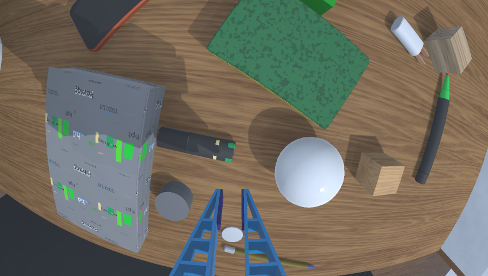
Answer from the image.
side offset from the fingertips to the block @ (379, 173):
12.8 centimeters to the right
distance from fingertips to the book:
11.4 centimeters
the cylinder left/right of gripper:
left
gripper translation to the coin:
0.5 centimeters to the left, then 9.5 centimeters down, then 3.7 centimeters forward
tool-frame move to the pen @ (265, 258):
3.3 centimeters to the right, then 13.2 centimeters down, then 2.7 centimeters forward
